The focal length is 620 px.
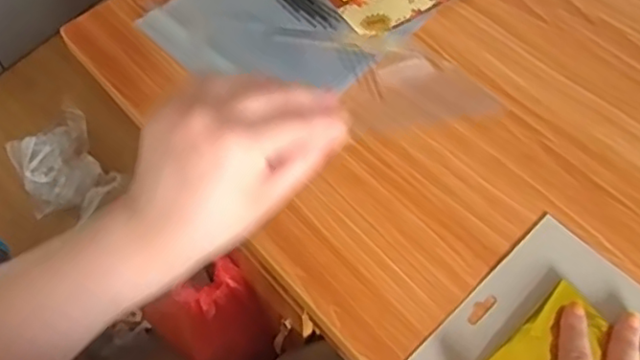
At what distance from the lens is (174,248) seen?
35.3 cm

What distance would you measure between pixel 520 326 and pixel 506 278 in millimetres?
36

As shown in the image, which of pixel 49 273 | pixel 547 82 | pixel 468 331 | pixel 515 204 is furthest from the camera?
pixel 547 82

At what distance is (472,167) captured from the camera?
1.699ft

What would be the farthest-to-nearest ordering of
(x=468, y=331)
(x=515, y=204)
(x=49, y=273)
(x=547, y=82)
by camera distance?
(x=547, y=82) → (x=515, y=204) → (x=468, y=331) → (x=49, y=273)

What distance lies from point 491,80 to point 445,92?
4.7 cm

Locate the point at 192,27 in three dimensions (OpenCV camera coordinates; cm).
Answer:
(-12.5, -14.9, 58.9)

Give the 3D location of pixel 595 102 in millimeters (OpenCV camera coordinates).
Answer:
(232, -66, 539)

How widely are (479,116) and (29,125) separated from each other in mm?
1294

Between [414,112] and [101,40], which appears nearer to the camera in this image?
[414,112]

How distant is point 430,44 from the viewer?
57.1 centimetres

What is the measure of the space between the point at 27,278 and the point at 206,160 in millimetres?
139

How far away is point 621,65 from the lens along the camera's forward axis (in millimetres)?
559

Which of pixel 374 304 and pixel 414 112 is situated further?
pixel 414 112

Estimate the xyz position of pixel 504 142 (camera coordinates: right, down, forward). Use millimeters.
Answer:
(152, -32, 525)

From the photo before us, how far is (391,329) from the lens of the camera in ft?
1.480

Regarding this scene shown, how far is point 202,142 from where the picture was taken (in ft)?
1.049

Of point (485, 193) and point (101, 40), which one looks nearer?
point (485, 193)

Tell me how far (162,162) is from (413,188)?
0.239 meters

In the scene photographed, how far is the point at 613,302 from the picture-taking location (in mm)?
459

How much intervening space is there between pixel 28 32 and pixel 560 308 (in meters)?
1.514

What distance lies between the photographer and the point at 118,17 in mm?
604

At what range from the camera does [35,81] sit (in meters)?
1.533
